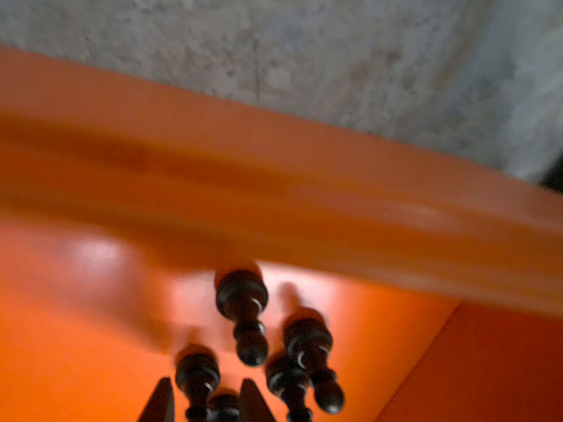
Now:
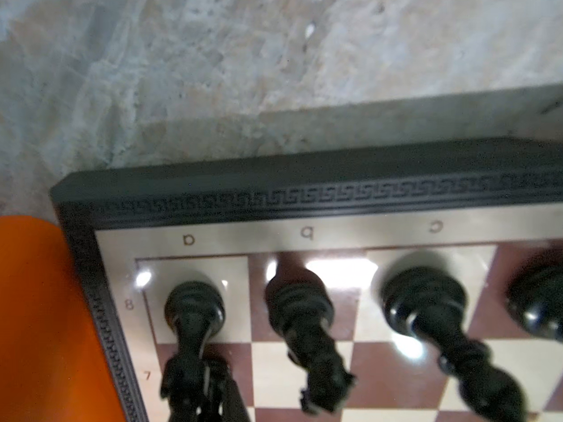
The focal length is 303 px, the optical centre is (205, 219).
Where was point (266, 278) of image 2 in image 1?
moved
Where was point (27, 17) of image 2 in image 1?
out of view
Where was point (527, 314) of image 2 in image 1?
moved
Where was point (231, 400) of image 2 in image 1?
on the gripper
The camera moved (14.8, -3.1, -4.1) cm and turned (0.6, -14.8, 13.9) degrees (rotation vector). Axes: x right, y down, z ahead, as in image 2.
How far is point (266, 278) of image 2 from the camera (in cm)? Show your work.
Same point in image 1: it moved, so can't triangulate
Estimated depth: about 8.5 cm
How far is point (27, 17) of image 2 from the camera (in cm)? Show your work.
Same point in image 1: out of view, so can't triangulate
Estimated depth: about 7.7 cm
